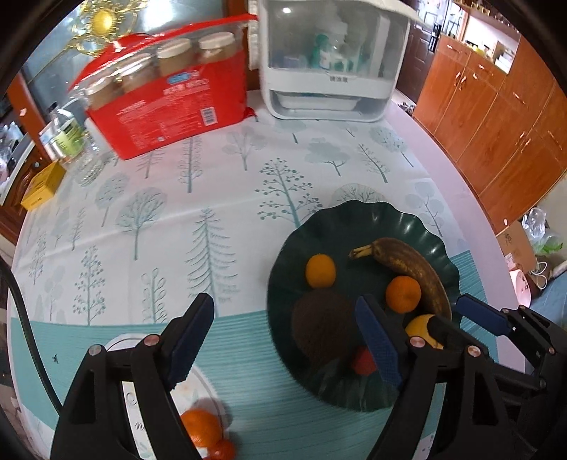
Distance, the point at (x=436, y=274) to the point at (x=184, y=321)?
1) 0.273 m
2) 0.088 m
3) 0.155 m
1

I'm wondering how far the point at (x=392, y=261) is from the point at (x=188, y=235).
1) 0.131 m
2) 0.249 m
2

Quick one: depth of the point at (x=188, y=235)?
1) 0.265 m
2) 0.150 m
1

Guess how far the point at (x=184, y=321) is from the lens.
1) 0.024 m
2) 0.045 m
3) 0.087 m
3

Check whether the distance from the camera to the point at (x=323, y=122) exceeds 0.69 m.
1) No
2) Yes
1

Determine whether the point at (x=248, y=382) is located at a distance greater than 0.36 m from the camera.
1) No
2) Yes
1

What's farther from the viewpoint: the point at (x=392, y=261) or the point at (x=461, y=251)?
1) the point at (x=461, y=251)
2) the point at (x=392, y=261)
1

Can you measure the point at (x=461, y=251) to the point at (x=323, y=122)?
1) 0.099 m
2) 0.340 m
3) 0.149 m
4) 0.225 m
2

